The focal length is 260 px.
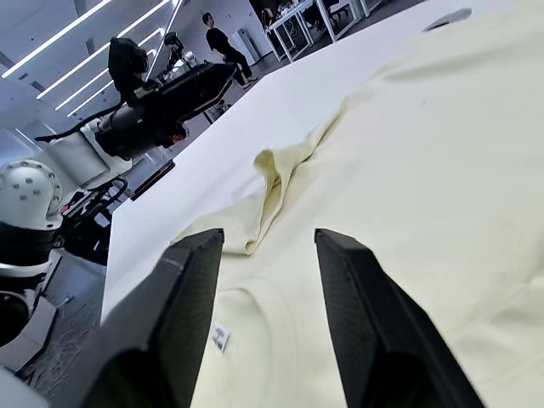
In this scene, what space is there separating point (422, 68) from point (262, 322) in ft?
1.048

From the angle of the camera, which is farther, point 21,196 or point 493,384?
point 21,196

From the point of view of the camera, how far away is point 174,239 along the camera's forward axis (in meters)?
0.357

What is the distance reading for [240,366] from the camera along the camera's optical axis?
0.158 meters

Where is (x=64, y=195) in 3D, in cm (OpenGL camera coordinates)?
(-22.5, 2.4, -28.0)

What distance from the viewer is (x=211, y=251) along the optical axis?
0.083m

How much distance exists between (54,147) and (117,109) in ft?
0.248

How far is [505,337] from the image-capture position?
0.094 m

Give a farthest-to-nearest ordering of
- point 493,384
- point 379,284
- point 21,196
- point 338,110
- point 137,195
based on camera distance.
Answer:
point 137,195
point 338,110
point 21,196
point 493,384
point 379,284

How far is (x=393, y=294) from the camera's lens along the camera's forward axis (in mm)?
61

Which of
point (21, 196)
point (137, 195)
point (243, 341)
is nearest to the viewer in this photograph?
point (243, 341)

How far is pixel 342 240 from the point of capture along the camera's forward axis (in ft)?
0.270

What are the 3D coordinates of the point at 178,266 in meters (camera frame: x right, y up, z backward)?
(-0.024, -0.012, -0.067)

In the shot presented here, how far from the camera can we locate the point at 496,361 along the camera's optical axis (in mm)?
91

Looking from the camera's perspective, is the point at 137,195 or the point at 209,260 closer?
the point at 209,260

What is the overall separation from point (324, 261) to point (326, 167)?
0.626 feet

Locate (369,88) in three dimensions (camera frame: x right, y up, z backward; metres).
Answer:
(0.127, 0.168, -0.336)

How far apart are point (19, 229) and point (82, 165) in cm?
8.5

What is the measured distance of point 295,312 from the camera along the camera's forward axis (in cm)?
16.1

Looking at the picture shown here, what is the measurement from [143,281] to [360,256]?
56 millimetres

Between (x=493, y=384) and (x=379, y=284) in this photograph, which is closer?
(x=379, y=284)

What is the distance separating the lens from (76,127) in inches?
11.08

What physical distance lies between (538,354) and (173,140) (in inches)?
12.60
